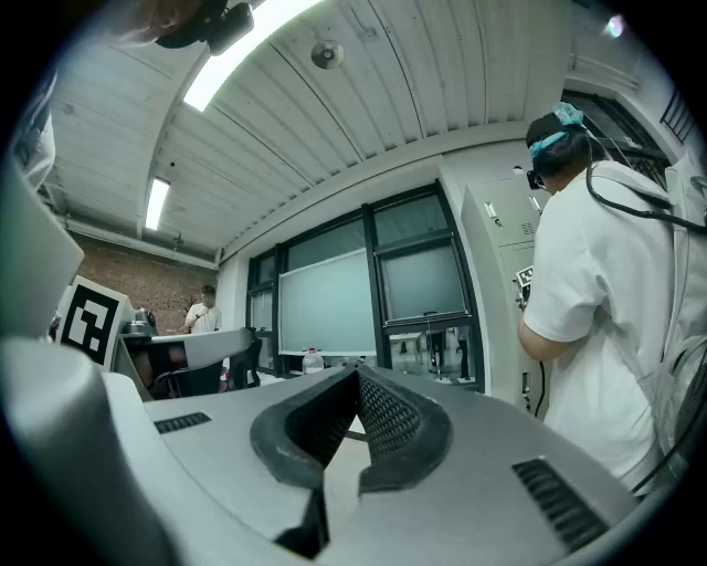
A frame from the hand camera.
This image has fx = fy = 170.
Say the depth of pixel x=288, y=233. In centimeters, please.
Close to 245.8 cm.
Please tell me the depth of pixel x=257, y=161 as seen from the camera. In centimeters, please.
Estimated at 145.9 cm.
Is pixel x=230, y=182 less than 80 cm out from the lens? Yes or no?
no
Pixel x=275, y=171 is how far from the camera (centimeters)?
Its depth is about 163.9 cm.
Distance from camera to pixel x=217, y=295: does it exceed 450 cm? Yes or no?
no
